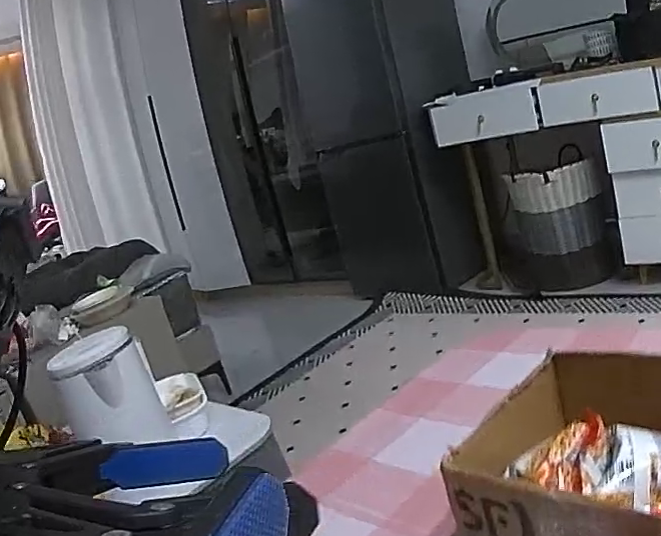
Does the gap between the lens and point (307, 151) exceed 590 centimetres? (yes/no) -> No
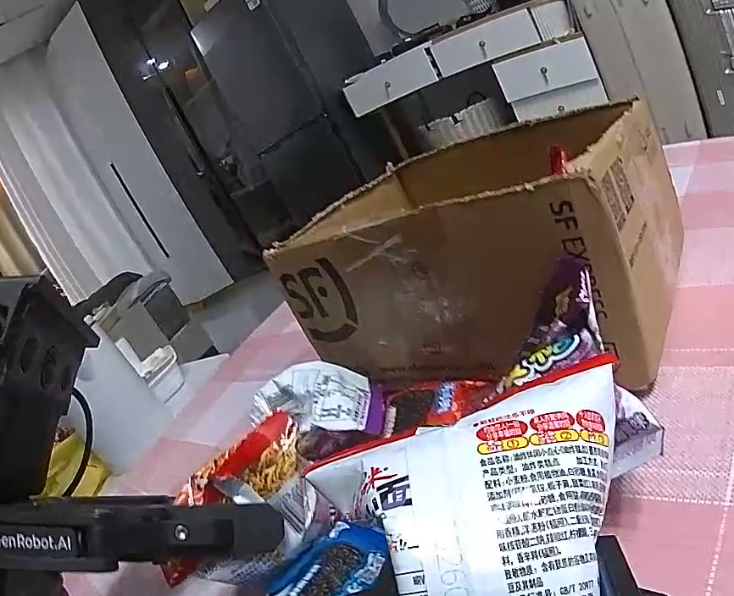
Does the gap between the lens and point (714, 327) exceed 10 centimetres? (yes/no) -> Yes
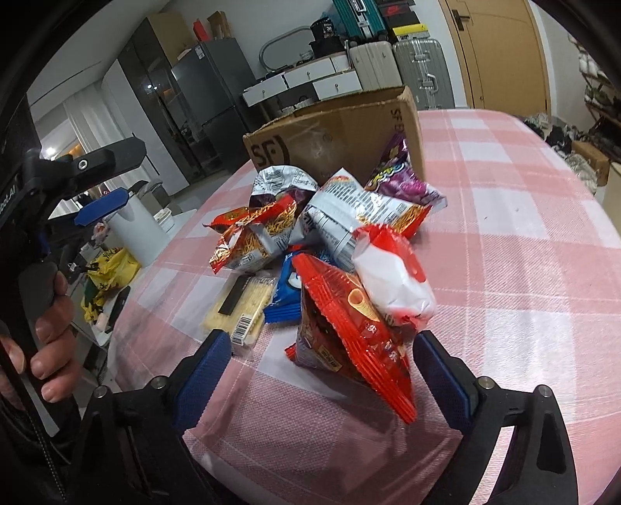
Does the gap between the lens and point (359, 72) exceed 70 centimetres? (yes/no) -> Yes
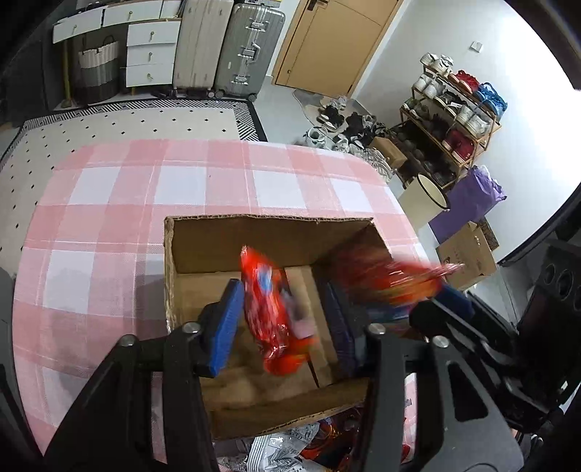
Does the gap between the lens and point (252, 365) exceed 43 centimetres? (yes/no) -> No
